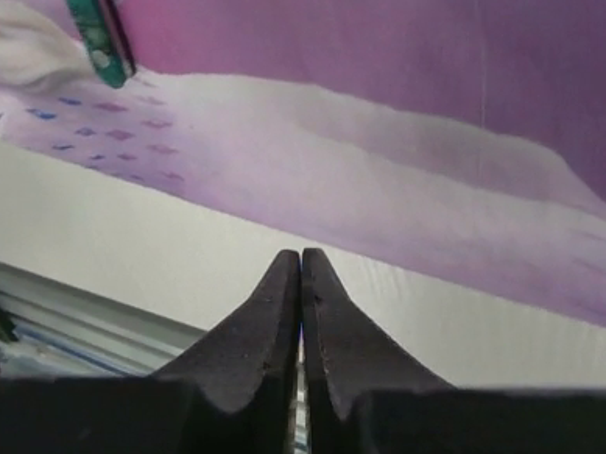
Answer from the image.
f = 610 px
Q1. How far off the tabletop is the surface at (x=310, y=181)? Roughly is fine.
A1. 0 centimetres

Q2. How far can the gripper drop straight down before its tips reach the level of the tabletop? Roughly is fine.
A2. 4 centimetres

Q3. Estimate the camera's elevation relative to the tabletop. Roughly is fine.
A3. 11 centimetres

